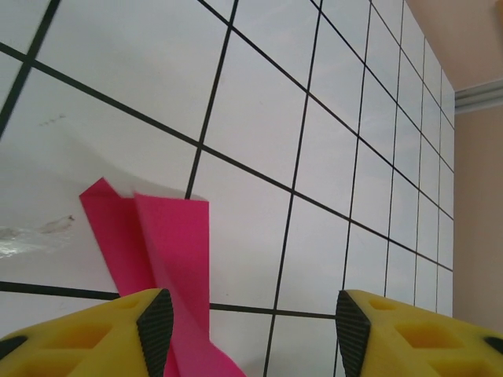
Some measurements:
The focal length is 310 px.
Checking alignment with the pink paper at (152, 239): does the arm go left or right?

left

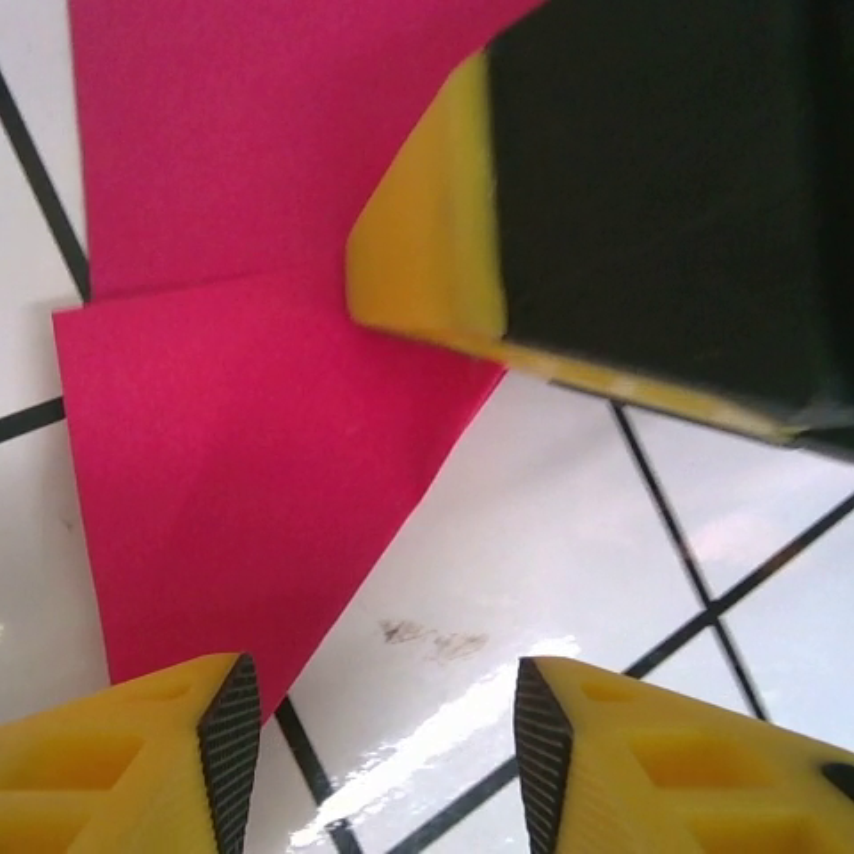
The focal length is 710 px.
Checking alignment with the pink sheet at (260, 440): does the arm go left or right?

left

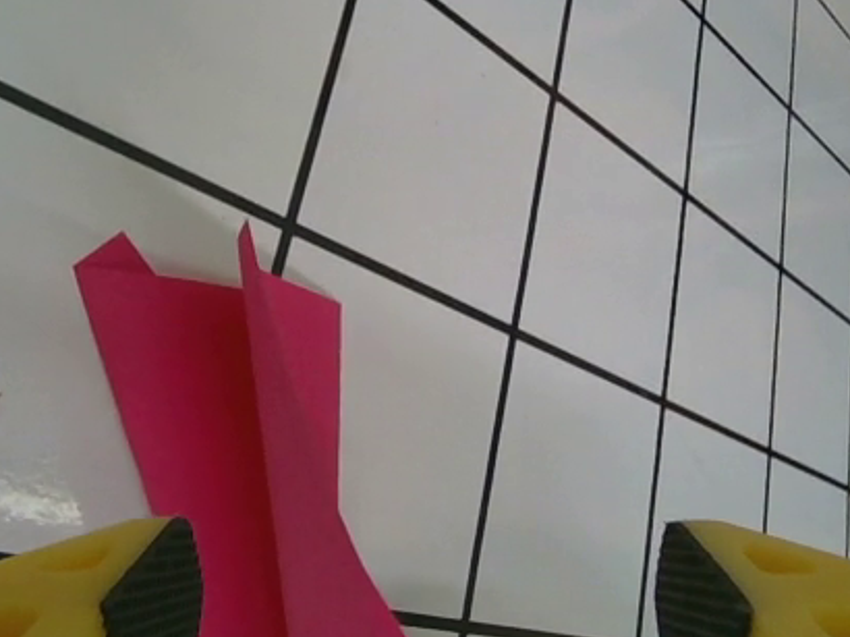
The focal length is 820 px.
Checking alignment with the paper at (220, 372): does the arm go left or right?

left

